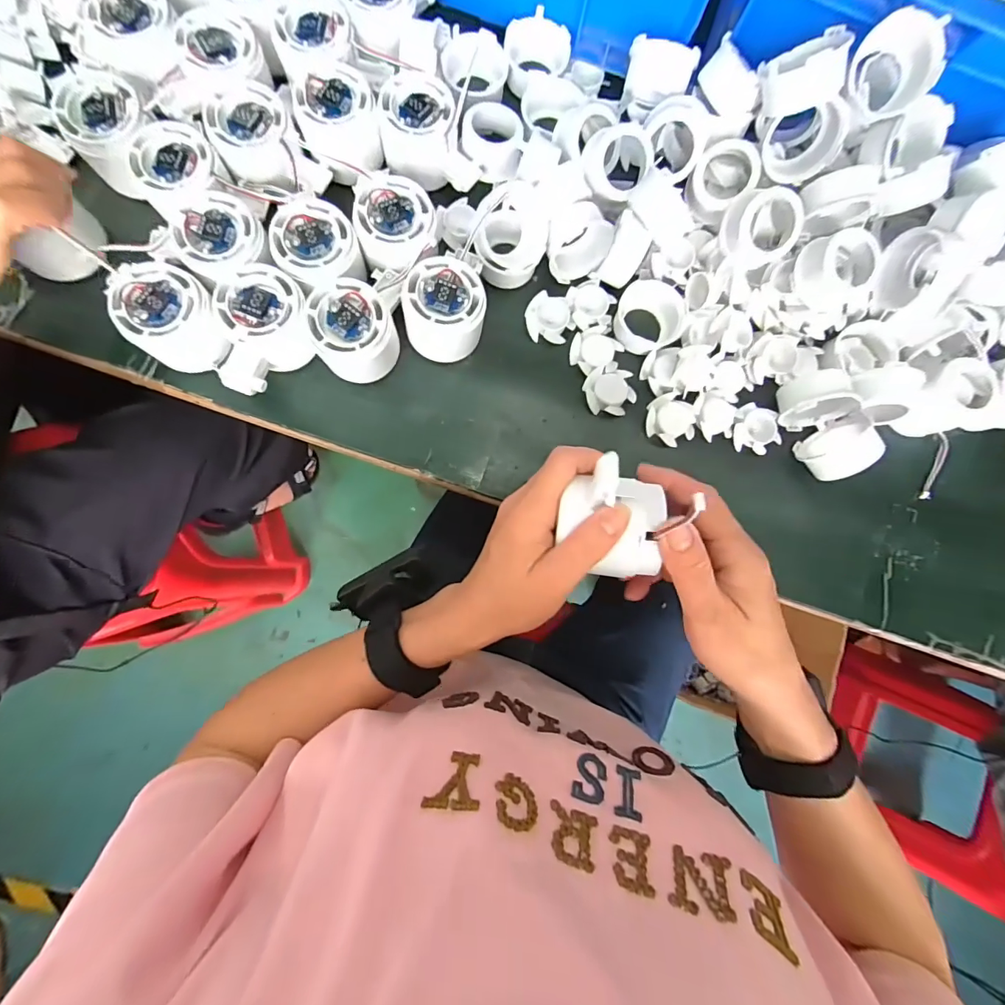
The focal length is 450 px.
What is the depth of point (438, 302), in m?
0.315
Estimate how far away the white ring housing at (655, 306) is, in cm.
37.3
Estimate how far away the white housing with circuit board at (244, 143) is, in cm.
33.2
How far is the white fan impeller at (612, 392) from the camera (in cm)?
36.2
